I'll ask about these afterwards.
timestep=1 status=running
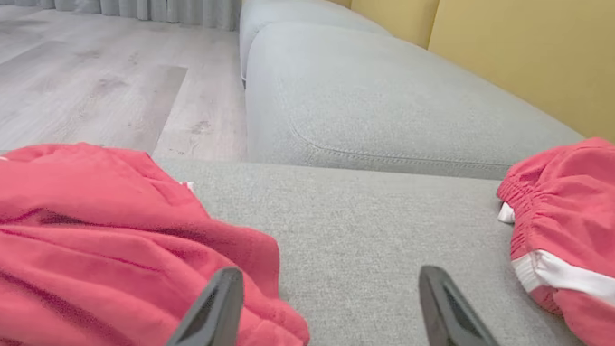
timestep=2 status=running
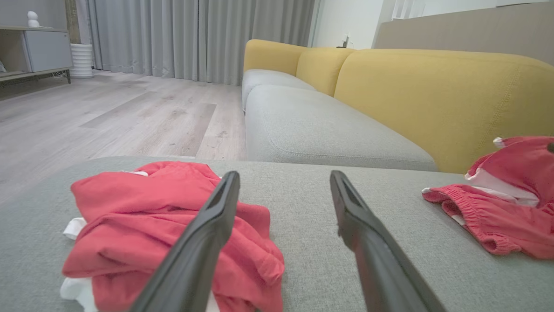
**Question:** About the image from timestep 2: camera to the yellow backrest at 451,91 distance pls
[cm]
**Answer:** 71.8 centimeters from the camera.

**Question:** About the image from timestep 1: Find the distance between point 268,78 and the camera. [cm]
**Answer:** Estimated at 93.6 centimeters.

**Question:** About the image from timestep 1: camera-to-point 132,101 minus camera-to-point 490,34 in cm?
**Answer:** Something like 48.4 centimeters.

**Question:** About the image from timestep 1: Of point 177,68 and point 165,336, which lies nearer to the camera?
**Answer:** The closer one is point 165,336.

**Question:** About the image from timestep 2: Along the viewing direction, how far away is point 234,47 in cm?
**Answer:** Maybe 336.6 centimeters.

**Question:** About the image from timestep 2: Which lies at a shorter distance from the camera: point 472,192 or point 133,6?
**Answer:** Point 472,192, it seems.

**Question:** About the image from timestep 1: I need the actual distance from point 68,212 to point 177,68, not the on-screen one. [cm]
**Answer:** The distance is about 219.1 centimeters.

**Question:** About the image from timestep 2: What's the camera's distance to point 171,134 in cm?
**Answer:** Approximately 144.7 centimeters.

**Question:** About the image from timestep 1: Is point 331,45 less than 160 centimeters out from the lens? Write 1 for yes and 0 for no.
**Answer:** 1

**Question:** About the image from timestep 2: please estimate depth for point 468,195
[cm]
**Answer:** Maybe 28.1 centimeters.

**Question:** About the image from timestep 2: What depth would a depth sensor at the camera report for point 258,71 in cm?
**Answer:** Somewhere near 244.0 centimeters.

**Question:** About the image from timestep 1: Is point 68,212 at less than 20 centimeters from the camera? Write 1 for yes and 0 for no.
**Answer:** 1

